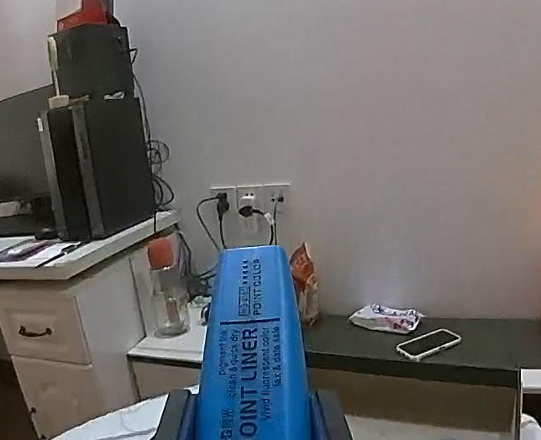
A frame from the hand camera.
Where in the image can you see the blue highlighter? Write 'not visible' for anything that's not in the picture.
(x=255, y=374)

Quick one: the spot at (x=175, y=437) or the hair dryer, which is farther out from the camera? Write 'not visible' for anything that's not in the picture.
not visible

